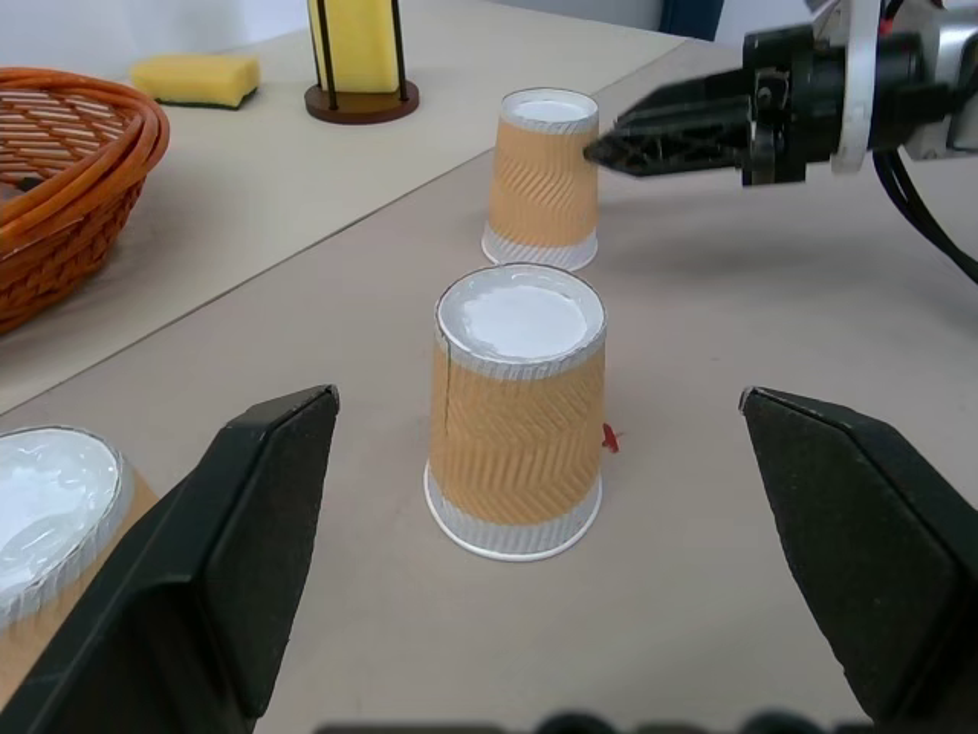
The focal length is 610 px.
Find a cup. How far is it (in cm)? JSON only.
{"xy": [517, 383], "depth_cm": 17.0}
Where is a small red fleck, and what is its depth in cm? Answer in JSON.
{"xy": [613, 447], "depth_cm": 25.0}
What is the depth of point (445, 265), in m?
0.352
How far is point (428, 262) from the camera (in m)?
0.355
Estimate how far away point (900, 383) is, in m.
0.278
